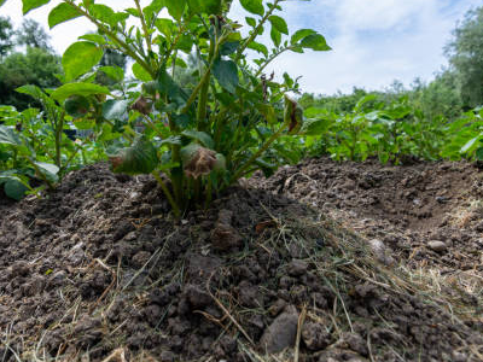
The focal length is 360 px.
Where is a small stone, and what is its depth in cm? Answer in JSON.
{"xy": [280, 332], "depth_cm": 32.2}
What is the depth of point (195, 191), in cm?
47.6
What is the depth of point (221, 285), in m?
0.370
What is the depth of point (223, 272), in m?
0.382
